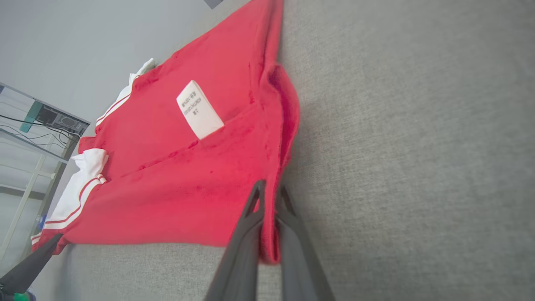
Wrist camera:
**Question:** Could you tell me how long the white rectangular label is in the real world?
Options: 0.032 metres | 0.022 metres
**Answer:** 0.032 metres

**Question:** How far is it from the white rectangular label at pixel (x=203, y=119) over to the garment at pixel (x=169, y=199)?
Options: 0.007 metres | 0.016 metres | 0.070 metres | 0.033 metres
**Answer:** 0.070 metres

**Question:** So which is further, the white rectangular label or the garment at pixel (x=169, y=199)?
Options: the white rectangular label | the garment
**Answer:** the garment

